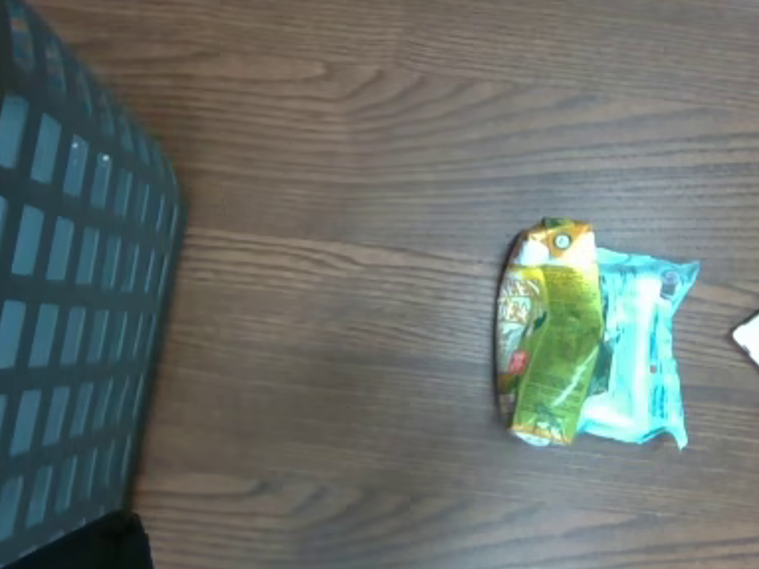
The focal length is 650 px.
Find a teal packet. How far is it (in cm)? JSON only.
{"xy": [635, 407], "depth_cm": 40.1}
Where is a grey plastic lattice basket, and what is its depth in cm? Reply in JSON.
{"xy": [12, 213], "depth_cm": 23.1}
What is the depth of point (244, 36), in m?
0.440
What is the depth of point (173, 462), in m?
0.427
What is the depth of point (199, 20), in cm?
44.0
